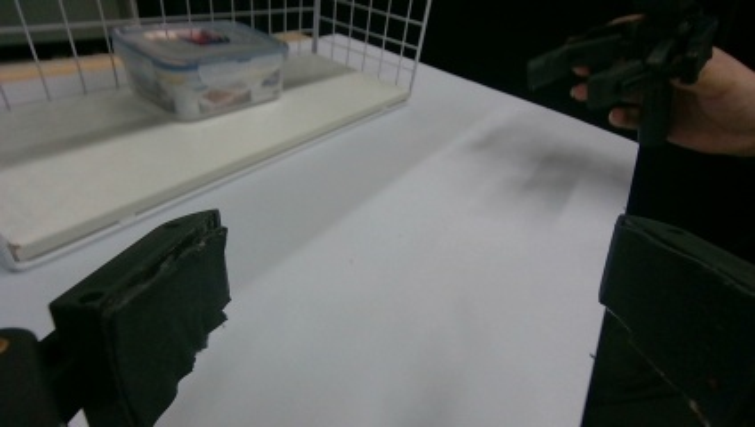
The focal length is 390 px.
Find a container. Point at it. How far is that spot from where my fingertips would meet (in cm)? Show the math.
Where the fingertips would meet: at (410, 239), depth ≈ 11.4 cm
Container: at (203, 66), depth ≈ 28.9 cm
Forward = object depth - fingertip depth = 28.9 - 11.4 = 17.5 cm
Right of the fingertips ≈ -14.0 cm
Down from the fingertips ≈ -11.8 cm
Distance = √(forward² + right² + down²) = √(17.5² + (-14.0)² + (-11.8)²) = 25.3 cm
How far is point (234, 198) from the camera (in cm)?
26.9
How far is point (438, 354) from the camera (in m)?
0.196
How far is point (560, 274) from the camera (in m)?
0.262
